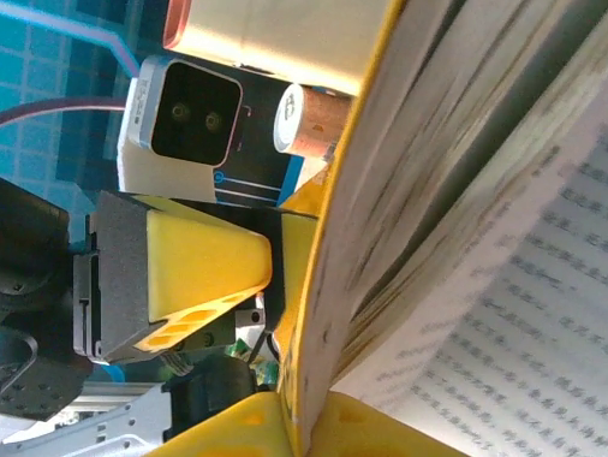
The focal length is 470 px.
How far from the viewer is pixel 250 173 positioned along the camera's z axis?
0.684m

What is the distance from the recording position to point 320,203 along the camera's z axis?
0.499 metres

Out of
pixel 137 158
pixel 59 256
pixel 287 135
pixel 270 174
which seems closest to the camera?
pixel 137 158

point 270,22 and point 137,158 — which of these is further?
point 270,22

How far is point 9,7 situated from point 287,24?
330mm

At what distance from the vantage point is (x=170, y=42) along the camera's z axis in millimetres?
428

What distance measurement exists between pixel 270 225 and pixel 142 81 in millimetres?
85

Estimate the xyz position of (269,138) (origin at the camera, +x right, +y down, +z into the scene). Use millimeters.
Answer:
(-49, -127, 672)

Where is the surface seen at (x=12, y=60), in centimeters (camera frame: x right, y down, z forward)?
(-33.1, -19.1, 53.0)

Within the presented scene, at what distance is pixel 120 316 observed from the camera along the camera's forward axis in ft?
0.497

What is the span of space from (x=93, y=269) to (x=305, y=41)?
0.318 metres

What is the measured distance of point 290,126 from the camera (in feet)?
1.684

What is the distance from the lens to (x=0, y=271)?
0.220m

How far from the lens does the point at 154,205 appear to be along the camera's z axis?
0.150 m

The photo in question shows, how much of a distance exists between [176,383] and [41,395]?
14.2cm

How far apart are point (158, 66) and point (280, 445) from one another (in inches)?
6.99

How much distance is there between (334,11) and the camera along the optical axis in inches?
16.68

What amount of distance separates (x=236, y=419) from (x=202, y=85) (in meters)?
0.169

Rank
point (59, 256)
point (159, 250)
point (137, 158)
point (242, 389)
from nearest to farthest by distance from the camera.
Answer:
1. point (159, 250)
2. point (137, 158)
3. point (59, 256)
4. point (242, 389)

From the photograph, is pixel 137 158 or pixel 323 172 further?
pixel 323 172

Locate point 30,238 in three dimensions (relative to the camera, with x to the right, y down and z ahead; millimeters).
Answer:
(-134, 5, 226)

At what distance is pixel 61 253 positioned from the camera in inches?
9.42

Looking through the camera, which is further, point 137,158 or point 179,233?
point 137,158
